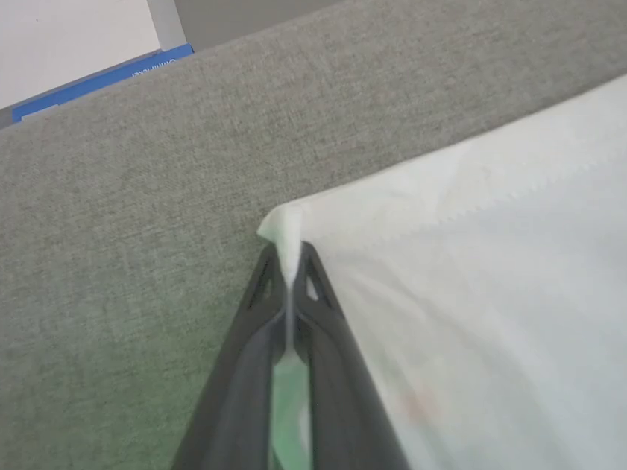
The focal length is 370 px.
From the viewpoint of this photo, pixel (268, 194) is 11 centimeters away.
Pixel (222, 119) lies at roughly 11 centimeters from the camera.
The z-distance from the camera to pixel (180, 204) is 11 centimeters.
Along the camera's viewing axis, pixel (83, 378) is 10 centimeters out.
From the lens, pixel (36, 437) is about 10 centimeters away.
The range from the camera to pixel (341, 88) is 12 centimeters.
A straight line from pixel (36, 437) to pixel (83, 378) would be 2 centimeters long.
